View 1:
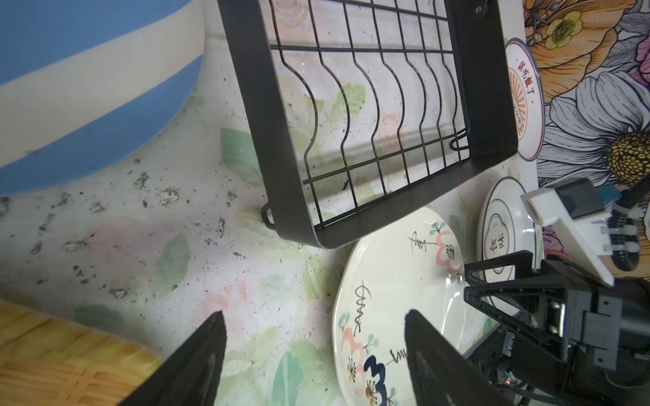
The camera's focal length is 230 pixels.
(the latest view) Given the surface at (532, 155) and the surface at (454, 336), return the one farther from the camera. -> The surface at (532, 155)
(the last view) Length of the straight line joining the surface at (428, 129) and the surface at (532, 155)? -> 29.2 cm
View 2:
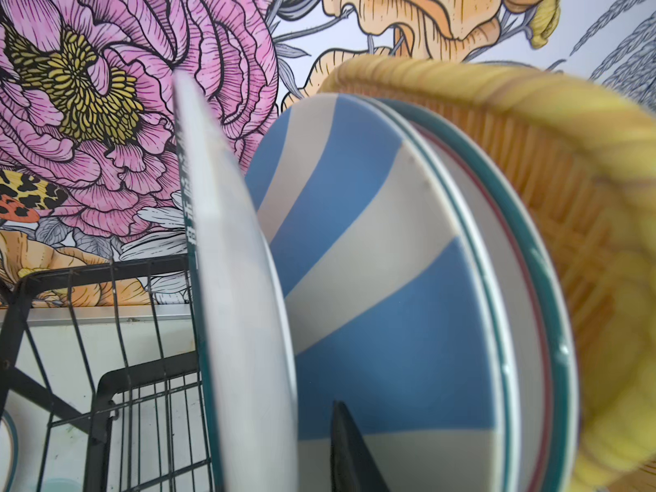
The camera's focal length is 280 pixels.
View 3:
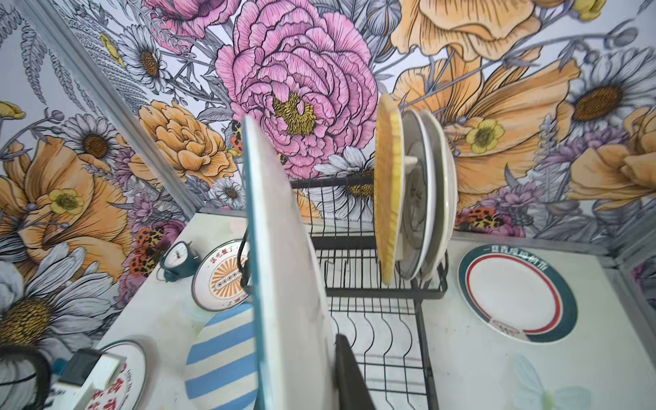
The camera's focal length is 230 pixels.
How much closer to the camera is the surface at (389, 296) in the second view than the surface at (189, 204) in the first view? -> 6.4 cm
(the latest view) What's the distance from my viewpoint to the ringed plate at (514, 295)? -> 47.1 cm
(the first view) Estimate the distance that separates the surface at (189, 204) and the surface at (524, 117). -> 58.8 cm
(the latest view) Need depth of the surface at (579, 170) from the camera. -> 43.0 cm
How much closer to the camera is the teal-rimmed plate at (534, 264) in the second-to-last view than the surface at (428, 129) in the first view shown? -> 20.5 cm
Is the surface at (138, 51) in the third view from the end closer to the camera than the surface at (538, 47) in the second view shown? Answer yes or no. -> Yes
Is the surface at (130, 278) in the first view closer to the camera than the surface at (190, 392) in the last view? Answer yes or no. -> Yes
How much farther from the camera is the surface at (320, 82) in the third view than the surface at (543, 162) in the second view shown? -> 36.5 cm
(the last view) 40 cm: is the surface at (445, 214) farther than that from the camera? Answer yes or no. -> No
